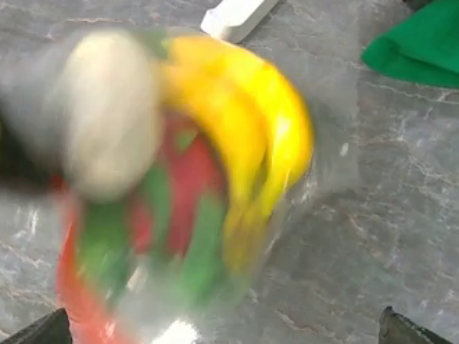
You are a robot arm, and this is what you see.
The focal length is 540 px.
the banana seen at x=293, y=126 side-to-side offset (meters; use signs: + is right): +0.044
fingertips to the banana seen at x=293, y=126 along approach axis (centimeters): 20.8
